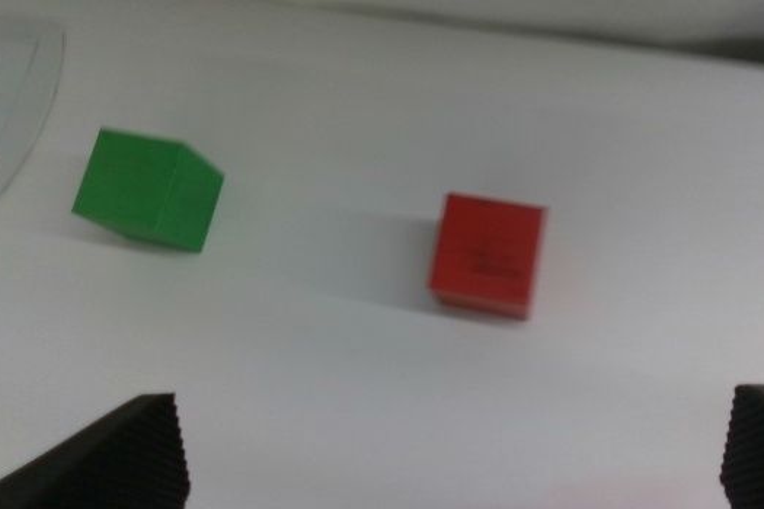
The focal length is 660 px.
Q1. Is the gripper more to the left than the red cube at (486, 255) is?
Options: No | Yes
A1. Yes

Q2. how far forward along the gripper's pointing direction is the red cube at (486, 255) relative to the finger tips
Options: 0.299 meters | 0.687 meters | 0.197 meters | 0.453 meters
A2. 0.197 meters

